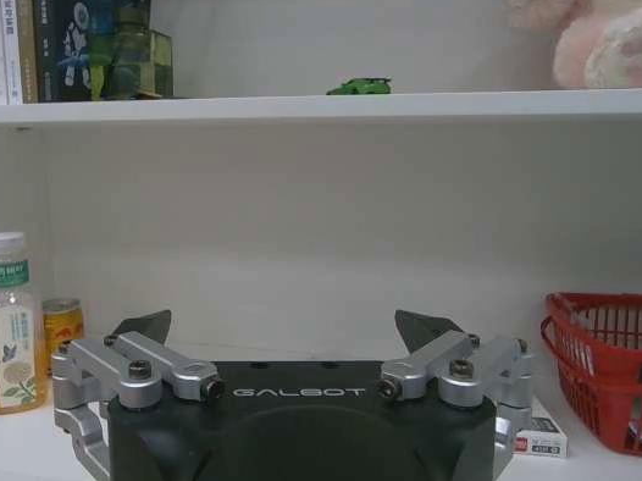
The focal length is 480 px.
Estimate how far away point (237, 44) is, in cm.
65.9
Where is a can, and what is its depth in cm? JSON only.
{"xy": [64, 329], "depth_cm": 61.6}
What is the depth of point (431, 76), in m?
0.610
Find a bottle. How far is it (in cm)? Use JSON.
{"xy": [14, 325], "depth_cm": 53.0}
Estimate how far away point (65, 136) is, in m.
0.736
